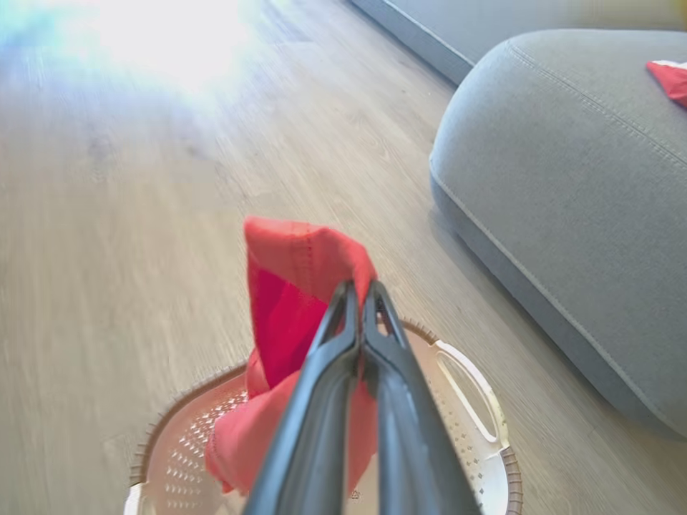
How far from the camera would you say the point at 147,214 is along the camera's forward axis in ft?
2.015

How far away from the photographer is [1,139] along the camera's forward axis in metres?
0.670

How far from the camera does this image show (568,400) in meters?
0.504

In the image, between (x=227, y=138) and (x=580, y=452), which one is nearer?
(x=580, y=452)

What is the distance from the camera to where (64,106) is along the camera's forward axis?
74.9 cm

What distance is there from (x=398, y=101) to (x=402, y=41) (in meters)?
0.422

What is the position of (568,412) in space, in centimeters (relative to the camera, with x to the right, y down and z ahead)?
(33.3, 23.1, 49.4)

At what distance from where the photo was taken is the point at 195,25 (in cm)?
104.7

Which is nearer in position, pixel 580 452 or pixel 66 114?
pixel 580 452

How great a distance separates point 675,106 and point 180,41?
112.6 centimetres

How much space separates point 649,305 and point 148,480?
50.4 centimetres

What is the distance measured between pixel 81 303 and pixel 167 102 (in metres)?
0.509

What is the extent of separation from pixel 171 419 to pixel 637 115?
0.543m

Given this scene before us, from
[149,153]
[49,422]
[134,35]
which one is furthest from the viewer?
[134,35]

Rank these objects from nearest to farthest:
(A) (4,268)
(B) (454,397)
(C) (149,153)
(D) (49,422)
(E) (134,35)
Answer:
(B) (454,397), (D) (49,422), (A) (4,268), (C) (149,153), (E) (134,35)

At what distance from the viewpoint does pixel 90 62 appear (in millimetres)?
855

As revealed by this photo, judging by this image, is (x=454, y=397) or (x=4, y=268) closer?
(x=454, y=397)

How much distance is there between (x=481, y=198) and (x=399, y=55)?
2.857ft

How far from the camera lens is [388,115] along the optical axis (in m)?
0.911

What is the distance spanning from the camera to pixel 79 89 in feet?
2.592

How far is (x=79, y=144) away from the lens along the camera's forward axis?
0.690 m

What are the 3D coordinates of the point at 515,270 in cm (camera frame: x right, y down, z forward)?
(25.9, 2.0, 51.0)

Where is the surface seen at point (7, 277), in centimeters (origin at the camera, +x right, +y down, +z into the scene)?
(-47.8, 2.8, 51.8)
